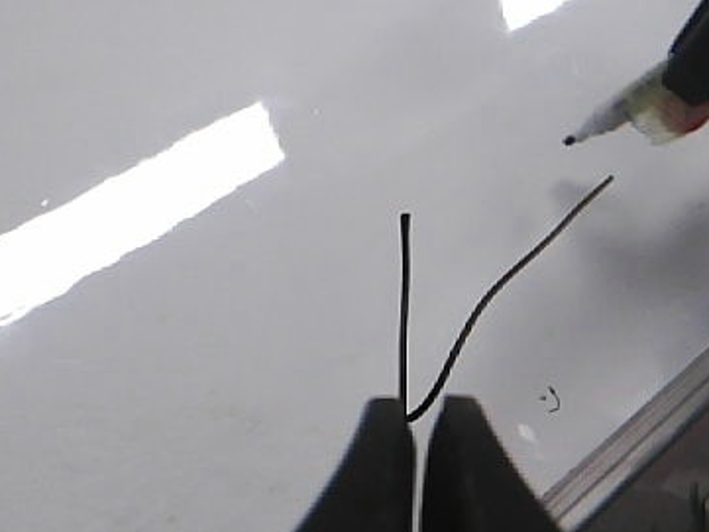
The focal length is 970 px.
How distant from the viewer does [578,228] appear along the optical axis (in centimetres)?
49.0

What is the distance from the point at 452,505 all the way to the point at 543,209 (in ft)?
1.35

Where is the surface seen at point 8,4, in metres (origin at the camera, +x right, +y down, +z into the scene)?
(-0.159, -0.121, 0.453)

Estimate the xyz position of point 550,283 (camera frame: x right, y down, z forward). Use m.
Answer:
(0.096, 0.009, 0.470)

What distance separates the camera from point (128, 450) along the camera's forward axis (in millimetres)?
382

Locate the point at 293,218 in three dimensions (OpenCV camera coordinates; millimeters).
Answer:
(-28, -22, 448)

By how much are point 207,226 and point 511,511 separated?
1.172 feet

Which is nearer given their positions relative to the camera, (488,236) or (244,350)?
(244,350)

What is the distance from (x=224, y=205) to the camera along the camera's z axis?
44.1 centimetres

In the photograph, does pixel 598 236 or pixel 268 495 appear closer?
pixel 268 495

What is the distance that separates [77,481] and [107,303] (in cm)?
7.2

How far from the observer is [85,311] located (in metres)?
0.40

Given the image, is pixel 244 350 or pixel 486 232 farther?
pixel 486 232

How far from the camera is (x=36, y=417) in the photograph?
37.9 cm

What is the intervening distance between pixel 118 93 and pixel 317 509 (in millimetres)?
391

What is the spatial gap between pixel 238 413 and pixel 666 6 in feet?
1.24

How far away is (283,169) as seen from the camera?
1.503 ft

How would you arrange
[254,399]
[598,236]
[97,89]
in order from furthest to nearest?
[598,236]
[97,89]
[254,399]

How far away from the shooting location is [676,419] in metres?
0.45

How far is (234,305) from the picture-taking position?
0.42m

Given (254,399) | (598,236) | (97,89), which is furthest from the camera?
(598,236)

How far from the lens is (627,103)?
455 millimetres

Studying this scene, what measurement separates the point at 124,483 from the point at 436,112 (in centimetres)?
23.9
